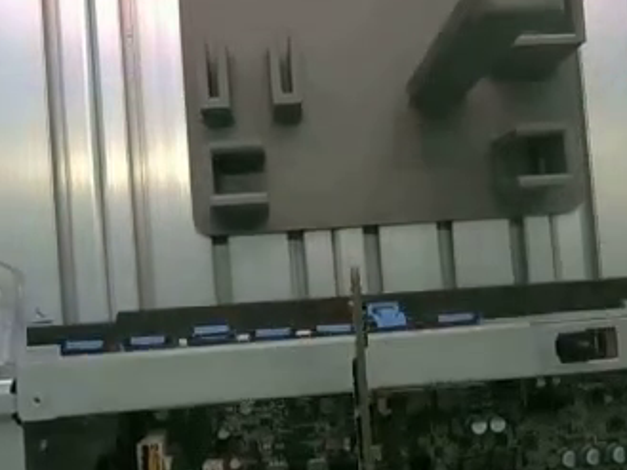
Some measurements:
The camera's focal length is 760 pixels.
What's the depth of the holder plate at (x=370, y=27) in this frame (m)? Leave out the unit. If it isn't there, say "missing". 0.41
